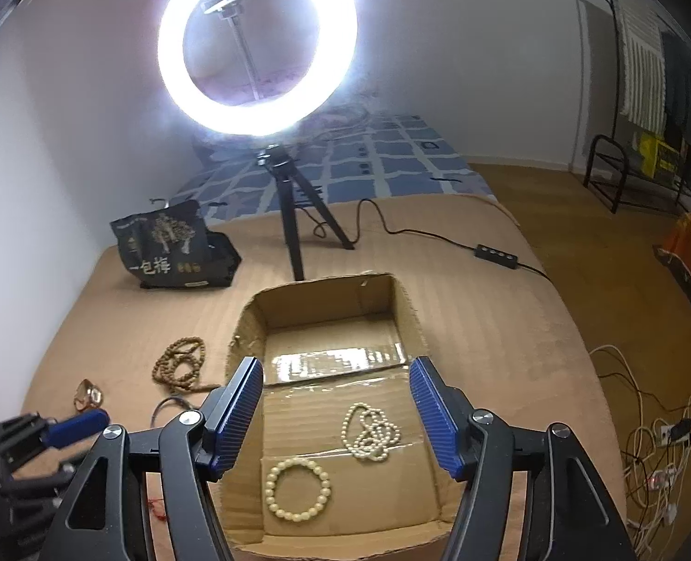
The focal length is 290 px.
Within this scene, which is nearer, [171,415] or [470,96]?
[171,415]

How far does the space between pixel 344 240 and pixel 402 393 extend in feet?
0.862

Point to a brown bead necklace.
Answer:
[180, 363]

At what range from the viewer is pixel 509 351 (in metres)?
0.277

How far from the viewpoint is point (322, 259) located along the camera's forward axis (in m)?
0.441

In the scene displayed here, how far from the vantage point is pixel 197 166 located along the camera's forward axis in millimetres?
1034

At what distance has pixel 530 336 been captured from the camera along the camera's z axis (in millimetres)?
286

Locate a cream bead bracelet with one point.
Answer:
(297, 488)

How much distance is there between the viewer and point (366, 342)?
30.7 centimetres

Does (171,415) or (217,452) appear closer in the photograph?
(217,452)

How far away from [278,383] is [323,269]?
0.193 metres

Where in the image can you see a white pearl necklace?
(371,431)

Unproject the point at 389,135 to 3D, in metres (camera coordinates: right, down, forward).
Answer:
(0.175, -0.565, 0.995)

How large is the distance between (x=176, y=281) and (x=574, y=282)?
1139 mm

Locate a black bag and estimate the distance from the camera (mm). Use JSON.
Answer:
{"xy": [170, 245], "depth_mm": 393}

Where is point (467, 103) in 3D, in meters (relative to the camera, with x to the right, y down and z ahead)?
(0.690, -0.990, 1.256)

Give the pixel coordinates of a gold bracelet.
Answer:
(87, 393)

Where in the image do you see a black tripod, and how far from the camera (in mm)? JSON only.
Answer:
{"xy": [290, 211], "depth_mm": 364}

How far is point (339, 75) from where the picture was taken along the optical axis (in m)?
0.237

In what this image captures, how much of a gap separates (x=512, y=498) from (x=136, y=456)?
0.276 metres

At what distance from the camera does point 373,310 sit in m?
0.331

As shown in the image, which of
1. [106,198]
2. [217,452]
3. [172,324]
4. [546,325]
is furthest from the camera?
[106,198]

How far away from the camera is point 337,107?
0.927 m
